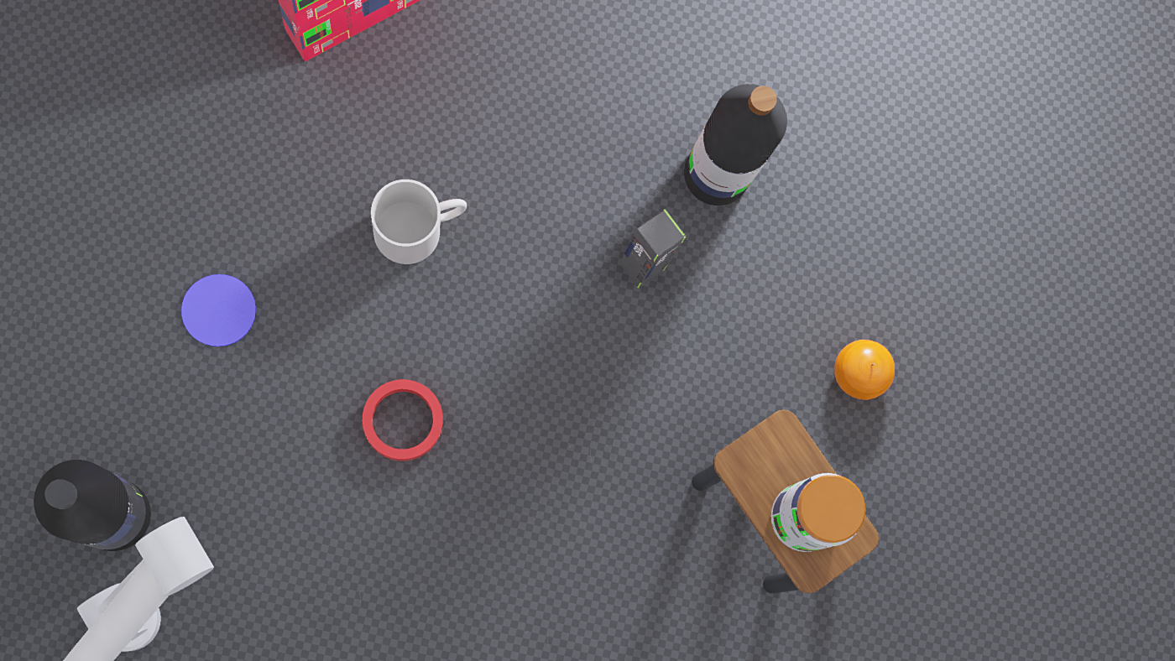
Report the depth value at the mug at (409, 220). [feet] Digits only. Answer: 7.0
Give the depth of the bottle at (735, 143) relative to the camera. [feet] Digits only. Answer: 6.4
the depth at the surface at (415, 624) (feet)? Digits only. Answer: 6.7
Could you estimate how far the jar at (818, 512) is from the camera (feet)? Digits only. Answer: 5.9
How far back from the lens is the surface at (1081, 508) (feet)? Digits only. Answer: 7.1
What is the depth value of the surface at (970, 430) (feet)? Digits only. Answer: 7.1
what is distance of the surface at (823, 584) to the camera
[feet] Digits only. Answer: 6.3
